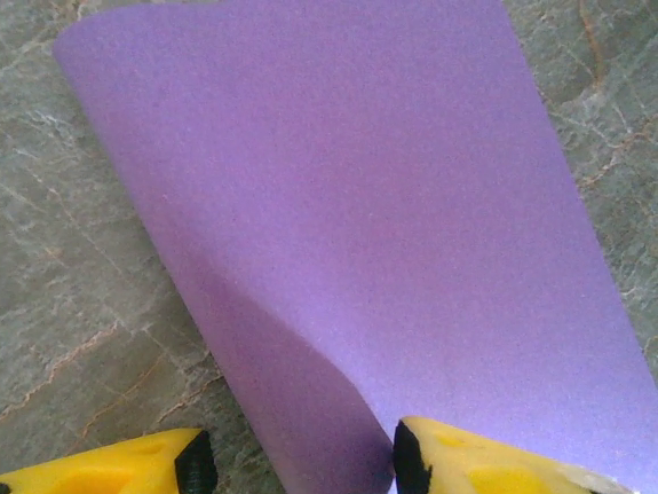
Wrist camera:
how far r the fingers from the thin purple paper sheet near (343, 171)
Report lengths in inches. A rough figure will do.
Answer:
2 in
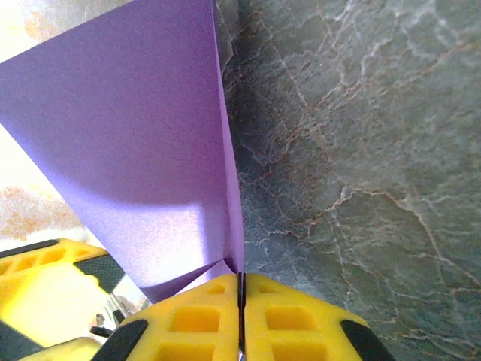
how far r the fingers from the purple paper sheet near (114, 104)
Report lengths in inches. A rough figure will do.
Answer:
3 in
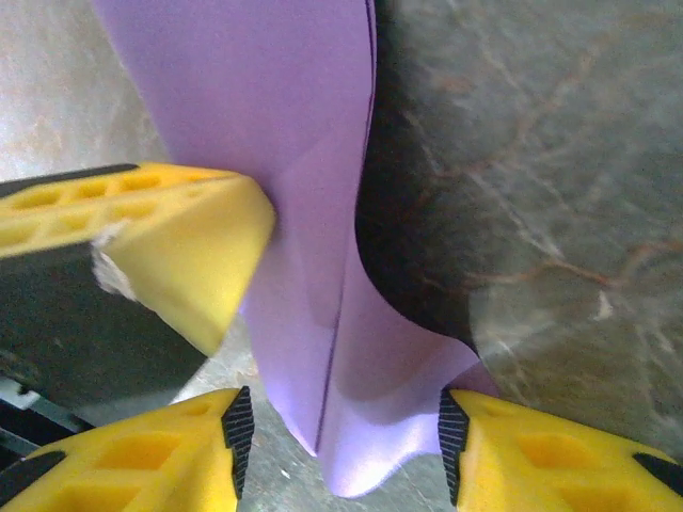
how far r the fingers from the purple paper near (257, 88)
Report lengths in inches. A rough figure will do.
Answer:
3 in
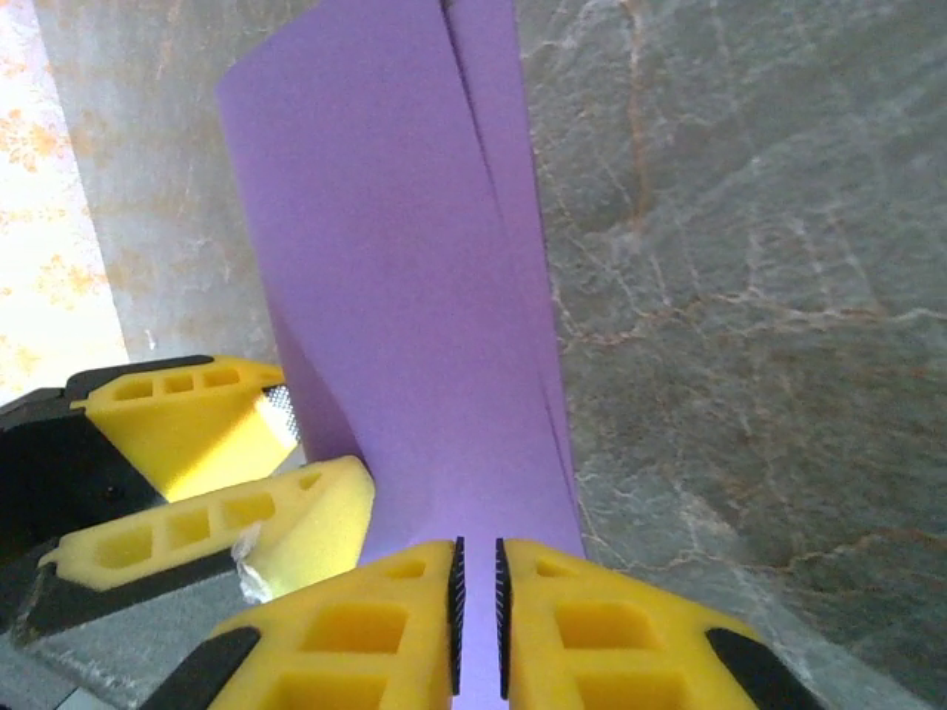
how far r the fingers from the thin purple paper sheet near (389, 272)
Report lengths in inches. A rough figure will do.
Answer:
3 in
